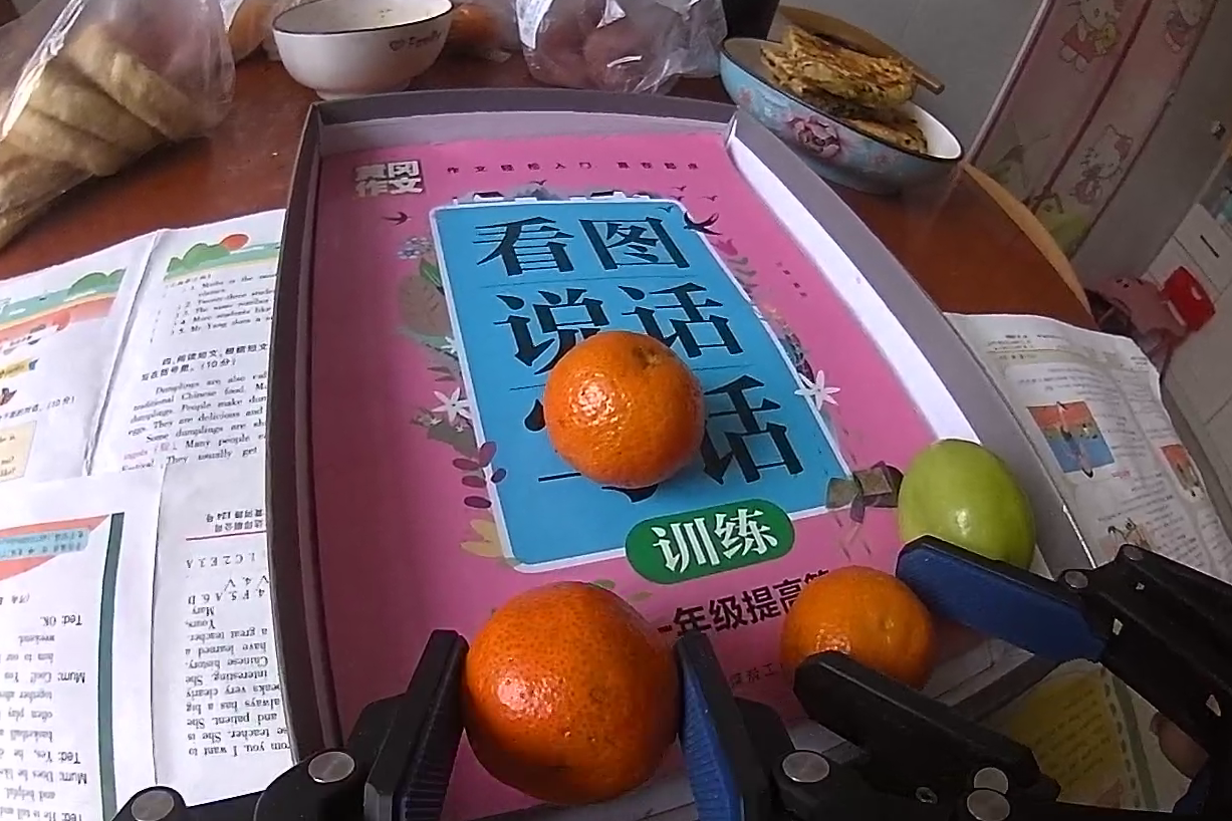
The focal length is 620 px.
Which is the far one, the white bowl or the orange seen at column 568, row 678?
=> white bowl
how far between the orange seen at column 568, row 678 and the green fruit seen at column 965, row 497
Use inches.
=> 5
Width of the orange seen at column 568, row 678 greater than 0.93in? (yes/no)
=> yes
